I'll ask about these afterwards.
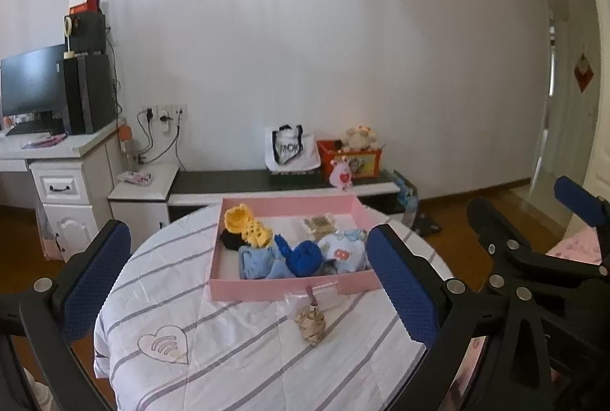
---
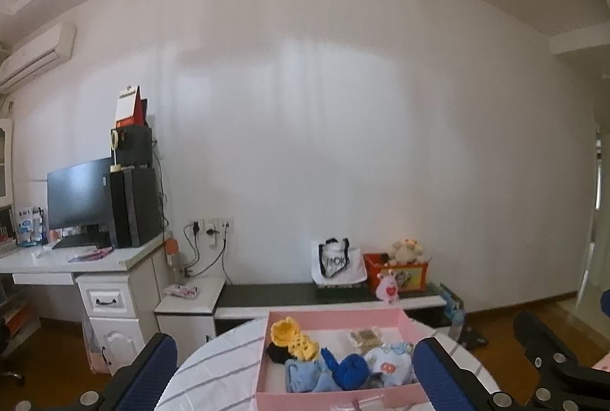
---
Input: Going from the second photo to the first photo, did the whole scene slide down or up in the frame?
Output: up
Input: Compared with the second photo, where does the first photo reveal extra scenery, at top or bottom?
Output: bottom
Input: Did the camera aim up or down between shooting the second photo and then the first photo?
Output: down
